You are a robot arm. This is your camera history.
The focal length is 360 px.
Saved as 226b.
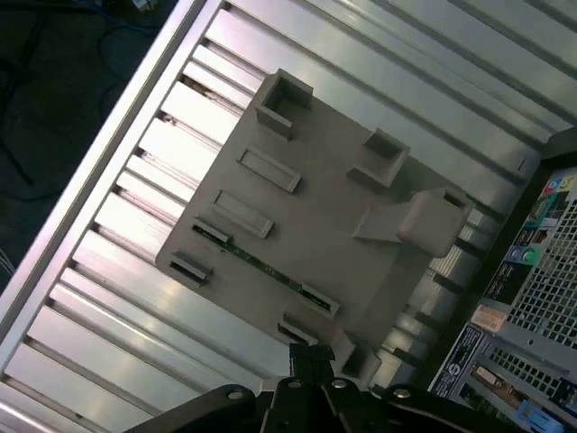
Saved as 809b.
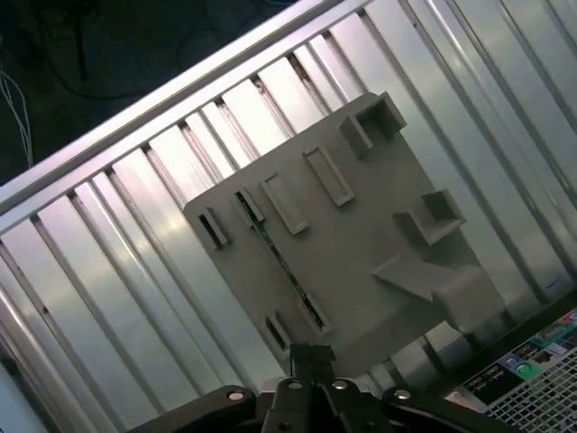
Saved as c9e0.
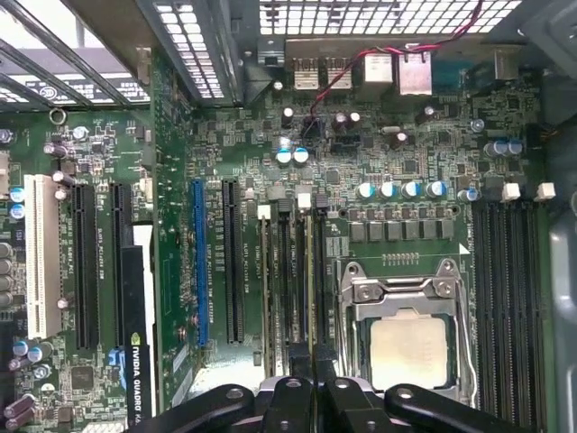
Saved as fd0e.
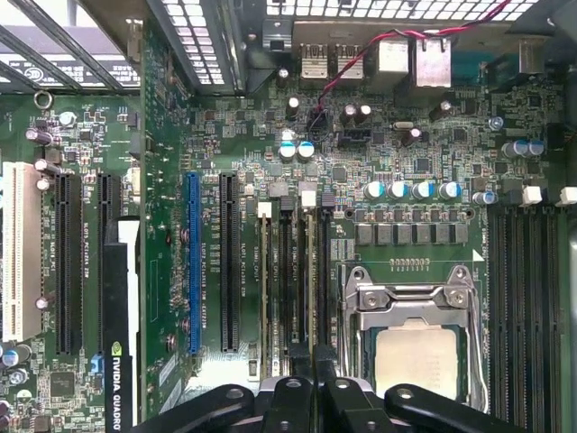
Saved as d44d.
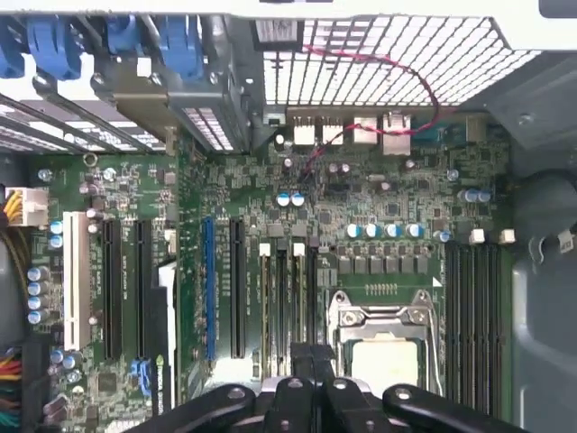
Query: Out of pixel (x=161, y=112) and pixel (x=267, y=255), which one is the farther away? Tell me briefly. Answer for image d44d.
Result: Pixel (x=267, y=255).
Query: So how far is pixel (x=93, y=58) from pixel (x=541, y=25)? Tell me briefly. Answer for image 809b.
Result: I'd say 122.0 centimetres.
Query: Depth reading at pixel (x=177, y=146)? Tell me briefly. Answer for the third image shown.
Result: Estimated at 15.8 centimetres.
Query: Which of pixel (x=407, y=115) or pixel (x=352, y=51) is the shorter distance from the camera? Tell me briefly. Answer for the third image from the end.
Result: Pixel (x=352, y=51) is in front.
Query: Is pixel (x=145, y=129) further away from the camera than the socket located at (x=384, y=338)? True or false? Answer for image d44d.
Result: False.
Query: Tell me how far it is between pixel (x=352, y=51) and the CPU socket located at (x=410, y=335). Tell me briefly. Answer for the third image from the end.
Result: Roughly 15.5 centimetres in a straight line.
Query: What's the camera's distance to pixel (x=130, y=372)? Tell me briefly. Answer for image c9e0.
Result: Pixel (x=130, y=372) sits about 13.2 centimetres away.
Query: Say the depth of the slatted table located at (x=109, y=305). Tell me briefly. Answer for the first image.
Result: Close to 32.6 centimetres.
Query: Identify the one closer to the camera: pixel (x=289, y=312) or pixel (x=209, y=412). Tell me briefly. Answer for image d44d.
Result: Going with pixel (x=209, y=412).
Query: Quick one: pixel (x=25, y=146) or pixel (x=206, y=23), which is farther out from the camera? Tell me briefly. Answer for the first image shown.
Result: Pixel (x=25, y=146) is deeper.
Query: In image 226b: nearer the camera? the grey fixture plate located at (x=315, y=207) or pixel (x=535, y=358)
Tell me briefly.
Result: Pixel (x=535, y=358), it seems.
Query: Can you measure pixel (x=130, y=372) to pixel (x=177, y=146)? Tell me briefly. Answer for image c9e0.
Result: Just about 9.4 centimetres.
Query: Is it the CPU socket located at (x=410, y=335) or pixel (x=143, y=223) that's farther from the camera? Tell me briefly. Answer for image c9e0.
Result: The CPU socket located at (x=410, y=335) is further away.
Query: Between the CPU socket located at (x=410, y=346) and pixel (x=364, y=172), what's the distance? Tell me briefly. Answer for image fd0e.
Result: Somewhere around 9.4 centimetres.
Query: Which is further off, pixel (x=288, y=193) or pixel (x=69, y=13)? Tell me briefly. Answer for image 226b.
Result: Looks like pixel (x=69, y=13).
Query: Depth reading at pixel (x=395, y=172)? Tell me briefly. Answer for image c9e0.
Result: That's 20.7 centimetres.
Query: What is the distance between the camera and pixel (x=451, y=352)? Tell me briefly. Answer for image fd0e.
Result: Its depth is about 18.4 centimetres.
